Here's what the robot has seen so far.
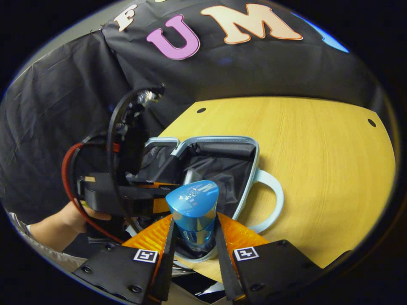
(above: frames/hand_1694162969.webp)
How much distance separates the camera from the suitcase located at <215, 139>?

Approx. 378 millimeters

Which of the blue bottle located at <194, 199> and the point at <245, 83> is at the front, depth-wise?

The blue bottle located at <194, 199>

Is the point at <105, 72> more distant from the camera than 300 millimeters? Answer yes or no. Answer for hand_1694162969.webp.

Yes

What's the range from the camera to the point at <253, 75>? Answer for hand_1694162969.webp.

Approx. 508 millimeters

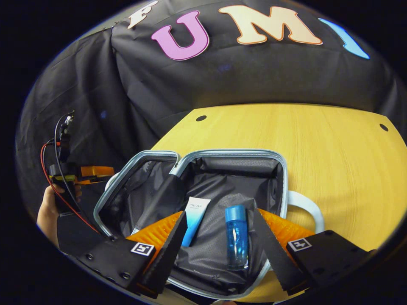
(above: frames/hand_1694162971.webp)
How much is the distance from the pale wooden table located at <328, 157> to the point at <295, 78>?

Approx. 397 millimeters

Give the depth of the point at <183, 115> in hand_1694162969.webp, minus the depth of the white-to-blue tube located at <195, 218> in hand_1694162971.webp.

504 millimeters

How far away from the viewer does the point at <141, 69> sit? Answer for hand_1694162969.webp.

Approx. 669 millimeters

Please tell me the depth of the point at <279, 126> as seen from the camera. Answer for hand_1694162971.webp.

Approx. 400 millimeters

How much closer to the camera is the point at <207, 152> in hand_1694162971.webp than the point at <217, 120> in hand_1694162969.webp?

279 millimeters

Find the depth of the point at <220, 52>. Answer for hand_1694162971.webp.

Approx. 427 millimeters

